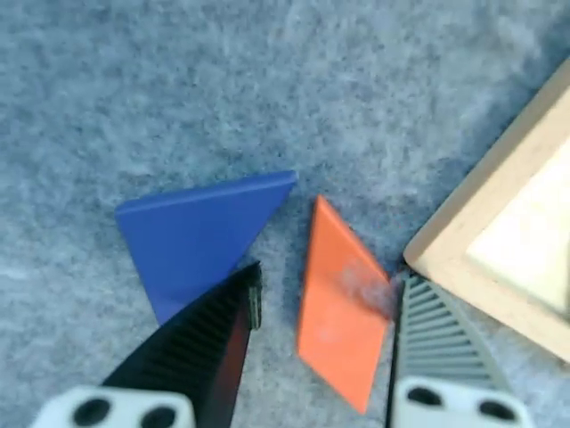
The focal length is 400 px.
Input: Can you tell how far the orange parallelogram is from the camera? Measure in inches. Digits only.
Output: 4.6
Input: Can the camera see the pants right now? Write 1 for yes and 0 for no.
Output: 0
Input: Give the pixel coordinates of the blue triangle.
Output: (191, 235)
